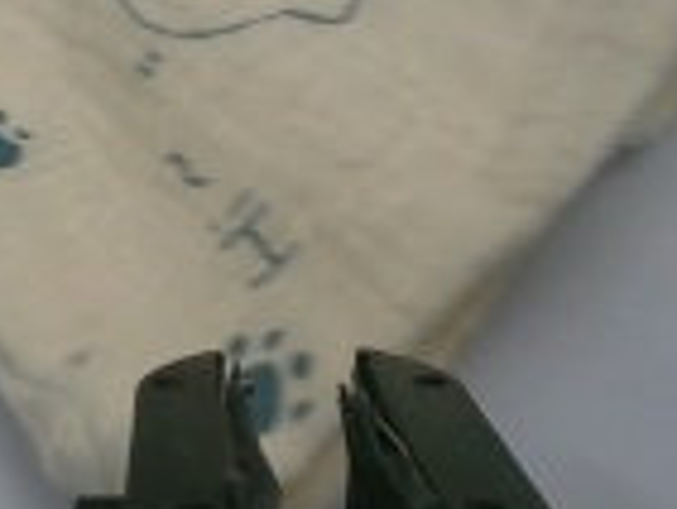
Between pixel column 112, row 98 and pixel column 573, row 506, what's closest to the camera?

Pixel column 573, row 506

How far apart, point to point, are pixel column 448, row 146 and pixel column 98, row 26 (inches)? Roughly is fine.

~3 inches

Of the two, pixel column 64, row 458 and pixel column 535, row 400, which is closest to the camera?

Pixel column 64, row 458

